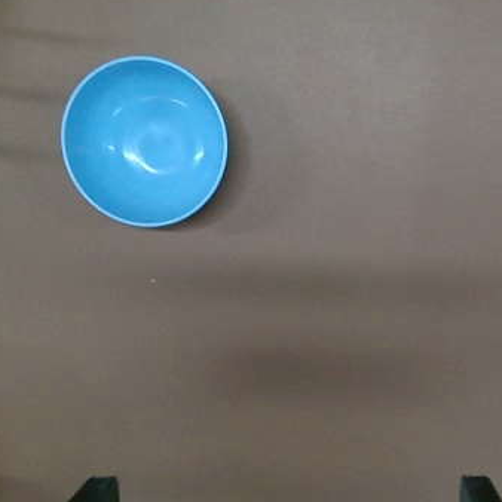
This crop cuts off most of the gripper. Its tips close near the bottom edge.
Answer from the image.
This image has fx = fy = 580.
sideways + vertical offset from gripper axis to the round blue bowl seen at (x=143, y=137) left by 0.152 meters, up by 0.149 meters
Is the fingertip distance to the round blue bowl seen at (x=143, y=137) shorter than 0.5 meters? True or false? true
